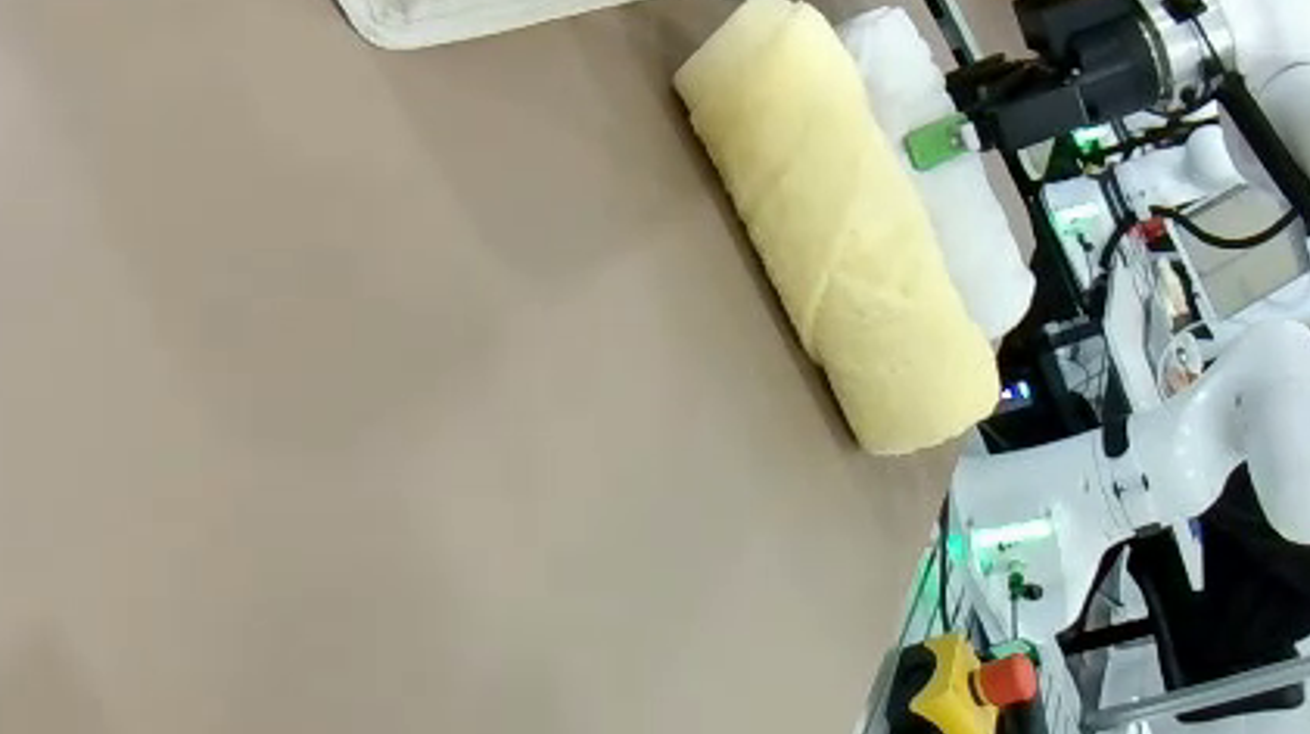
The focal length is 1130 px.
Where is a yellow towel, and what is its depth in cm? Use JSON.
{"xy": [832, 216], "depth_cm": 48.9}
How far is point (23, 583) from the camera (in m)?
0.204
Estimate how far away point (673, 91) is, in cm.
50.3
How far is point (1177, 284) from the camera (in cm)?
273.5
